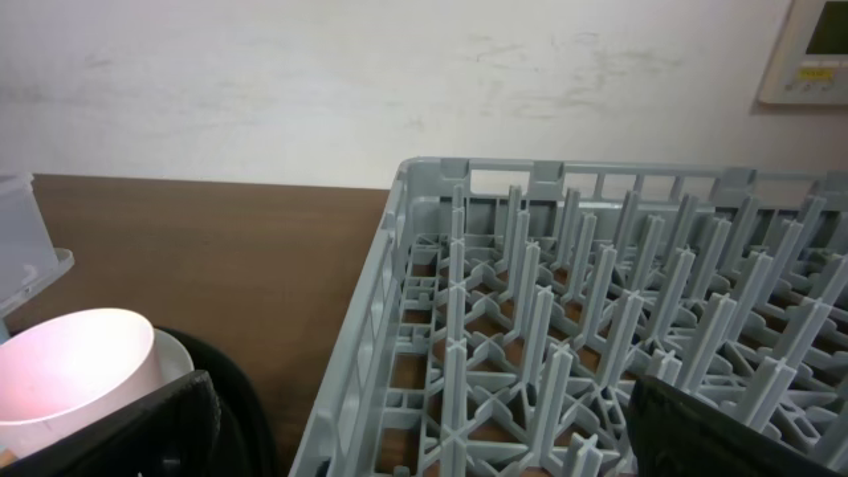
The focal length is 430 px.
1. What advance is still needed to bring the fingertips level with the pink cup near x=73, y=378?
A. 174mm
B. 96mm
B. 96mm
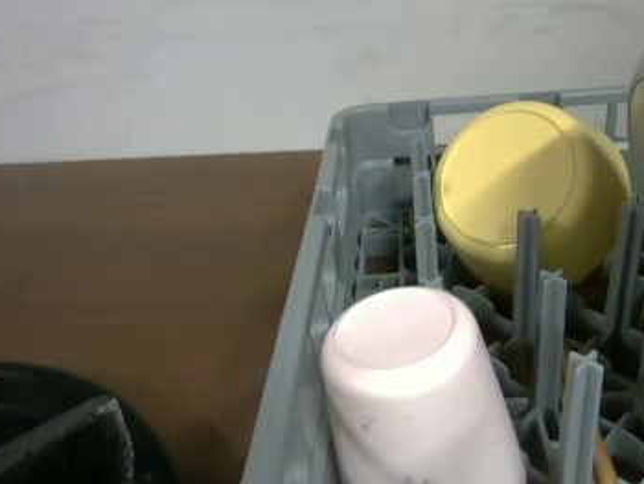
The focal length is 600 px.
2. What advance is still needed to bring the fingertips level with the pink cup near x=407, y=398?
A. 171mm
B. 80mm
B. 80mm
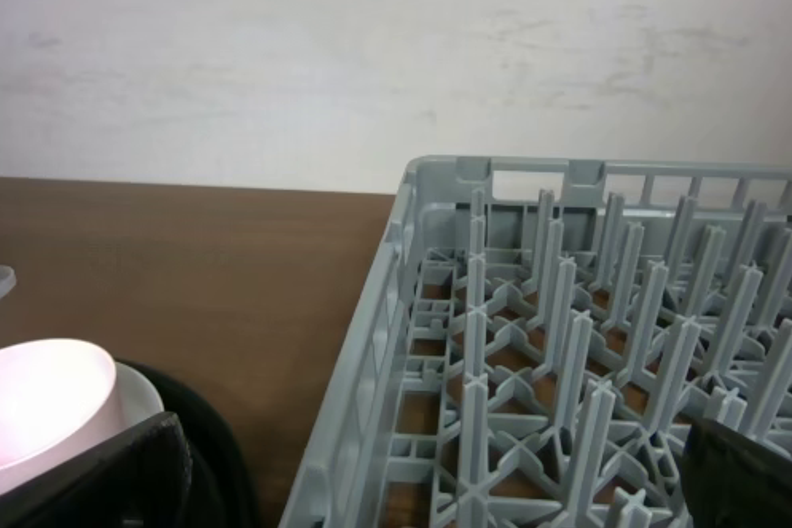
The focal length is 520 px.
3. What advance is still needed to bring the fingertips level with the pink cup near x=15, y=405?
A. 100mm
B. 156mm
A. 100mm
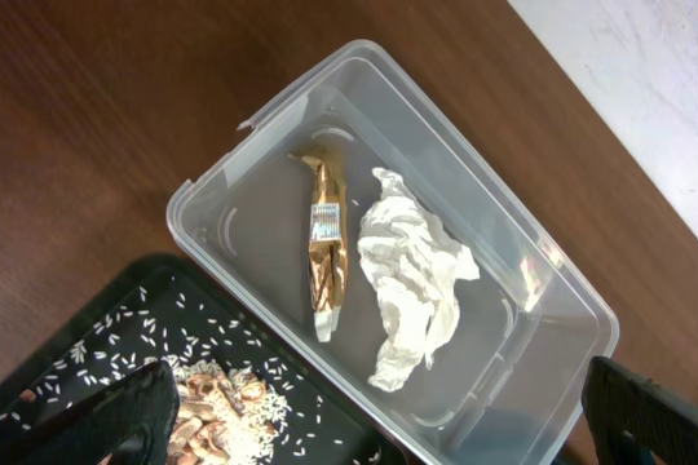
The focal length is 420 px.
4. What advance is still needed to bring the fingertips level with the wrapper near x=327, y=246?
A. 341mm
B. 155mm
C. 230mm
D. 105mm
C. 230mm
